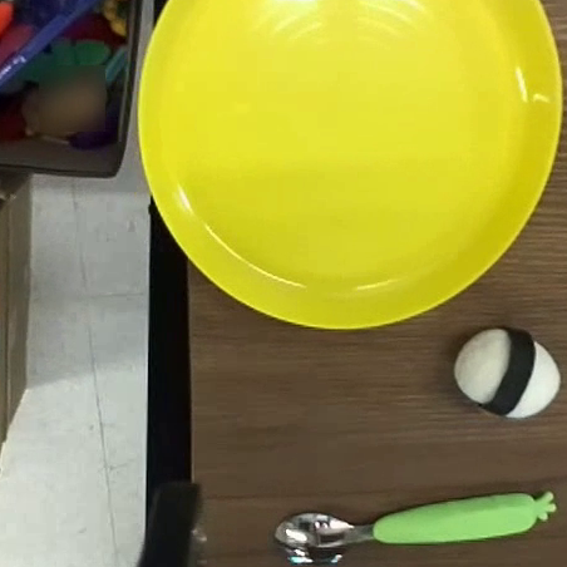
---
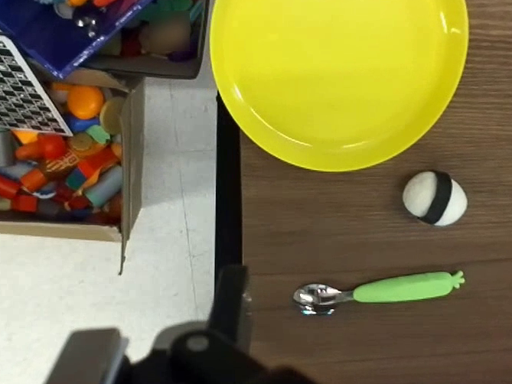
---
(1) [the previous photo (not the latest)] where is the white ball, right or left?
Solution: Right.
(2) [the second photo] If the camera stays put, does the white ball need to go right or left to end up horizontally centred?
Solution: Left.
